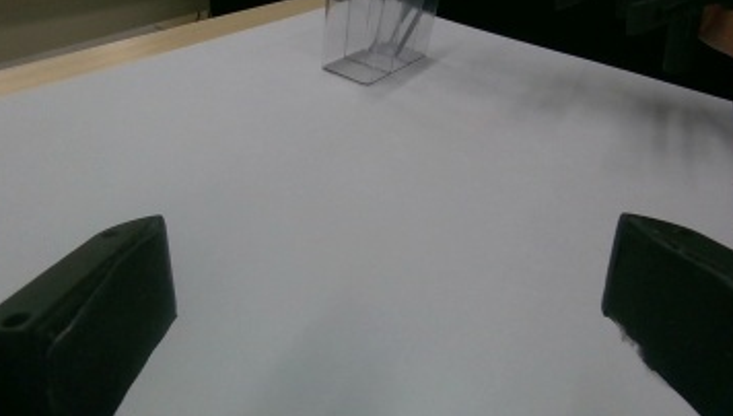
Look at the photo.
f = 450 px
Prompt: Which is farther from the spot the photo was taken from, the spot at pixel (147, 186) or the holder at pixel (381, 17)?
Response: The holder at pixel (381, 17)

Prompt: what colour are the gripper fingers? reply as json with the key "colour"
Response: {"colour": "black"}

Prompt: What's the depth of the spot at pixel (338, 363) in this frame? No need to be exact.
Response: 201 millimetres

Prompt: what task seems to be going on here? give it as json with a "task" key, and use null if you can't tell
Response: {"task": null}

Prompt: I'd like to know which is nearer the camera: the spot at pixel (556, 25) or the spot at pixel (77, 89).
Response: The spot at pixel (77, 89)

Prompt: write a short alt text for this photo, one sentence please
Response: an open gripper over a mostly bare white surface, with a clear container near the far edge.

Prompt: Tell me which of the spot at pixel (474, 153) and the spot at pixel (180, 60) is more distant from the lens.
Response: The spot at pixel (180, 60)

